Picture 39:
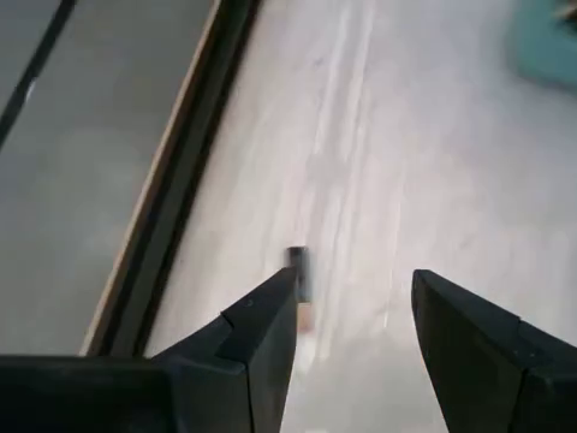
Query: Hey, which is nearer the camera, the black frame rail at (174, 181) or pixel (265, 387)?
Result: pixel (265, 387)
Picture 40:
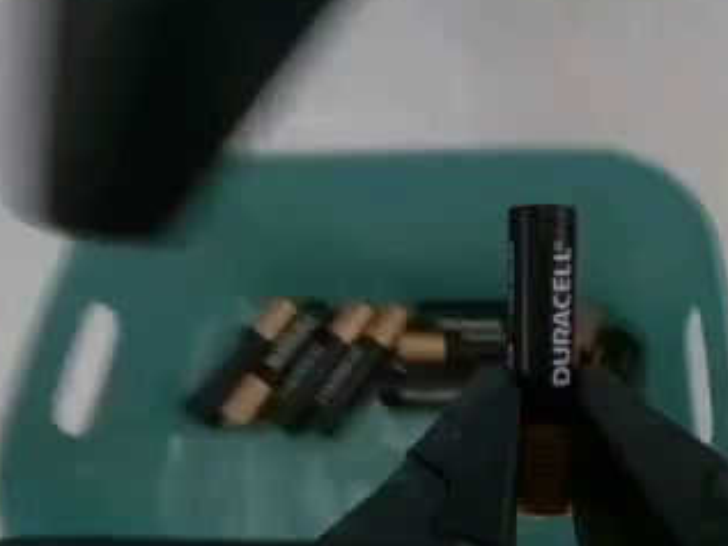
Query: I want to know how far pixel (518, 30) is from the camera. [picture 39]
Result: 0.220 m
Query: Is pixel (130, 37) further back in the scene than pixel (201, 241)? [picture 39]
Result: yep
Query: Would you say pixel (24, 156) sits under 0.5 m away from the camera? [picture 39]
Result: nope
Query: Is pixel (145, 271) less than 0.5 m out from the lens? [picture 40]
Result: yep
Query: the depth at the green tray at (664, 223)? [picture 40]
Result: 0.199 m
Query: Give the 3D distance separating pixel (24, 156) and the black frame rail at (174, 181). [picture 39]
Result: 1.326 m
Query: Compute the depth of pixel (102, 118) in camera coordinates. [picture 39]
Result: 1.285 m
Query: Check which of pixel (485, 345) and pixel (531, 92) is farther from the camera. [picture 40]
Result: pixel (531, 92)
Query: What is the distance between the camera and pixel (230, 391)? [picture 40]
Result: 0.214 m
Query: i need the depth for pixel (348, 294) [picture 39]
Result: 0.204 m
